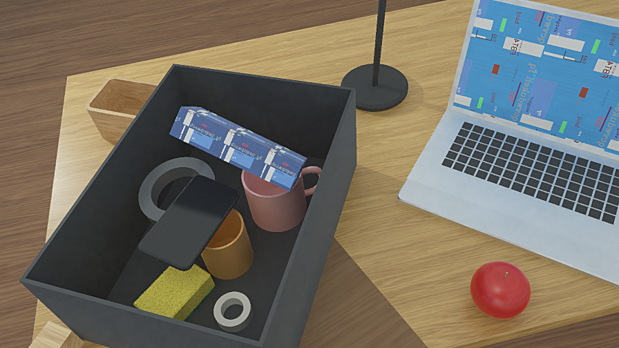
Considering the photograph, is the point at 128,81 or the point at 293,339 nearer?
the point at 293,339

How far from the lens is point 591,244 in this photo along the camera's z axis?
0.74m

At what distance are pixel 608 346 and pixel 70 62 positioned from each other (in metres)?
2.61

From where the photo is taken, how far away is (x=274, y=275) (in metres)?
0.76

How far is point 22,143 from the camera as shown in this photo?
2.29 m

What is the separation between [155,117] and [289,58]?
0.38 metres

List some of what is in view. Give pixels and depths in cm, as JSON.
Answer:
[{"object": "phone", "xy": [189, 223], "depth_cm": 67.2}, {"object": "laptop", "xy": [530, 137], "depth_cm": 88.3}, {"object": "mug", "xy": [231, 254], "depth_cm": 72.1}]

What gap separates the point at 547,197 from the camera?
0.80 meters

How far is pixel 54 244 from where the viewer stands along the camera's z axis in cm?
63.7

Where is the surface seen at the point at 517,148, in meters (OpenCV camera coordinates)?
(0.346, -0.042, 0.868)

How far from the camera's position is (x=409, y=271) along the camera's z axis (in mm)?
754

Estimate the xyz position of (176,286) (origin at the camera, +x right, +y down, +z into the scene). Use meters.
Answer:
(-0.185, 0.156, 0.722)

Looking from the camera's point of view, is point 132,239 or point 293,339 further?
point 132,239

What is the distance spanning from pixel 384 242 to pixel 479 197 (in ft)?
0.55

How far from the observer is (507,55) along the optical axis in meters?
0.85

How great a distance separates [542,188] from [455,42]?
15.92 inches

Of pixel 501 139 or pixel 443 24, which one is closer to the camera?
pixel 501 139

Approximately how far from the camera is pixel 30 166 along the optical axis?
7.208 feet
